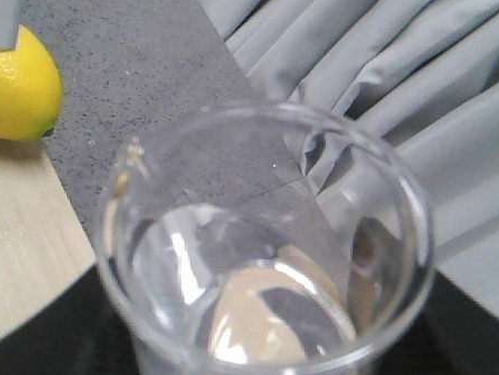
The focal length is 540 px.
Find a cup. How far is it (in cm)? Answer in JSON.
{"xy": [263, 239], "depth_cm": 12.2}
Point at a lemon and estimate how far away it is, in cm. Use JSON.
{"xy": [1, 91], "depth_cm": 30.5}
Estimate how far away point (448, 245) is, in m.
0.585
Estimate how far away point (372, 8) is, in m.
0.595
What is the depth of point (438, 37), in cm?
53.2
